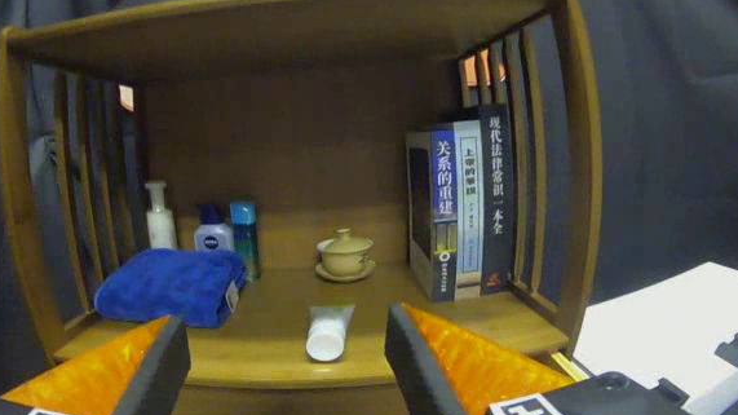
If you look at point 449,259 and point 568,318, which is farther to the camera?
point 449,259

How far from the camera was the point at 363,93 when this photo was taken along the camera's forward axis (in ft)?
2.23

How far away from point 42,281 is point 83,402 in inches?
15.95

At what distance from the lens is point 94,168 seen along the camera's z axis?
53.2cm

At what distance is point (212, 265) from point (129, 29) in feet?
1.26

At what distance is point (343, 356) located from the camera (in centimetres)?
44.5

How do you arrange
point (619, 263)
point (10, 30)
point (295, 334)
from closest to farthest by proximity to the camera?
point (10, 30), point (295, 334), point (619, 263)

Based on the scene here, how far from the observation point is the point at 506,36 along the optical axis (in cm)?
47.2

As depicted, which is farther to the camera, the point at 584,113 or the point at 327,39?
the point at 327,39

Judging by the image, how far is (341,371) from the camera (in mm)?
413

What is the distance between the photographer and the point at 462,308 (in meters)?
0.53

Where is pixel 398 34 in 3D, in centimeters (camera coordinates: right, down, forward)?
(4.3, -23.3, 46.7)

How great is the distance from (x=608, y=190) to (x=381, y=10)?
111.6 centimetres

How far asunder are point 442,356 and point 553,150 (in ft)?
3.81

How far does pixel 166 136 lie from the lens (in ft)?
2.18

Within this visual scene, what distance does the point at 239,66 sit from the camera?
57.0 cm

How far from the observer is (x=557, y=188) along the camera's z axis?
3.823 ft

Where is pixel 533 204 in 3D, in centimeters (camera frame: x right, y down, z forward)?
(19.6, 0.2, 47.8)

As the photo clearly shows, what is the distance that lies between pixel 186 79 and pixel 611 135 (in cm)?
120.1

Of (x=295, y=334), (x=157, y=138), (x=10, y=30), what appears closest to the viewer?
(x=10, y=30)

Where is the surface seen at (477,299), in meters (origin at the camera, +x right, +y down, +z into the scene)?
(0.150, 0.143, 0.550)

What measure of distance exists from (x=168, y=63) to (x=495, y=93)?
17.83 inches

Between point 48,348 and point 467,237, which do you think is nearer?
point 48,348
